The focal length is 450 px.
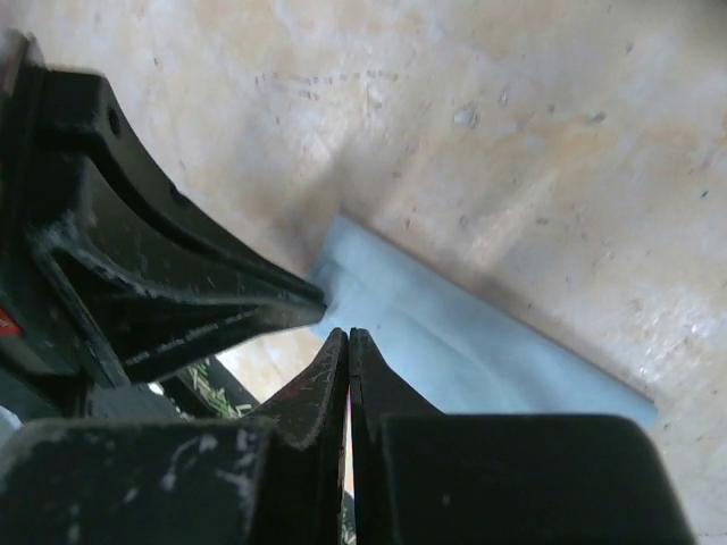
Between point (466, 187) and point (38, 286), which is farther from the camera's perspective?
point (466, 187)

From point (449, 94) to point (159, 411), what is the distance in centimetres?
22.5

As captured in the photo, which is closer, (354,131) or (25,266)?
(25,266)

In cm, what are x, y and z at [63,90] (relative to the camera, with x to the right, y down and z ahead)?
(-6.9, -4.3, 10.1)

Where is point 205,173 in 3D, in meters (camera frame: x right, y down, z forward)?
(-0.078, -0.051, 0.219)

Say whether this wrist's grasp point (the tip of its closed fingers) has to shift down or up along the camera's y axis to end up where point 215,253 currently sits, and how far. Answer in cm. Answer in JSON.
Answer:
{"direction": "up", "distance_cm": 2.8}

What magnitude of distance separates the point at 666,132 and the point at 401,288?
106mm

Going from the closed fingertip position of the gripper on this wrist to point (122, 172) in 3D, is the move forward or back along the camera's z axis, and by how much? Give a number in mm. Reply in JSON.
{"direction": "back", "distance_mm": 40}

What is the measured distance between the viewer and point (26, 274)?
0.09 meters

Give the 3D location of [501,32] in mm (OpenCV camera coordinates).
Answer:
(49, -87, 157)

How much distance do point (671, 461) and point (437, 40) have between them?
173mm

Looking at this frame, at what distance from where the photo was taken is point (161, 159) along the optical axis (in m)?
0.23

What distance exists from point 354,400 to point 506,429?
0.06m

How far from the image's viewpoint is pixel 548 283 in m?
0.16

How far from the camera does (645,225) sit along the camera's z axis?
14.7 centimetres

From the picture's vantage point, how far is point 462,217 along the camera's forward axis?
171mm

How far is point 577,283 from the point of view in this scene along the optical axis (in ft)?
0.52

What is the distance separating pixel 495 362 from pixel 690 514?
82mm

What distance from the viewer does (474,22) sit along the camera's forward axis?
160mm

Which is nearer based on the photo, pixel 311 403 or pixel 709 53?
pixel 311 403

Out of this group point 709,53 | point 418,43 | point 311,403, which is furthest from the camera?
point 418,43

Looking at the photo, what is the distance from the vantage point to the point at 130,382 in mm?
156

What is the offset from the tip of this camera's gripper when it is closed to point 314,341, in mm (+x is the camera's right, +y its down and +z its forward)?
(-19, 10, 57)

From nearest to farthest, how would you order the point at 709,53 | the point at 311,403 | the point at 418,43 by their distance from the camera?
the point at 311,403
the point at 709,53
the point at 418,43

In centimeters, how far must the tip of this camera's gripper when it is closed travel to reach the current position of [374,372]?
4.8

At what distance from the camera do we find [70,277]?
0.320 ft
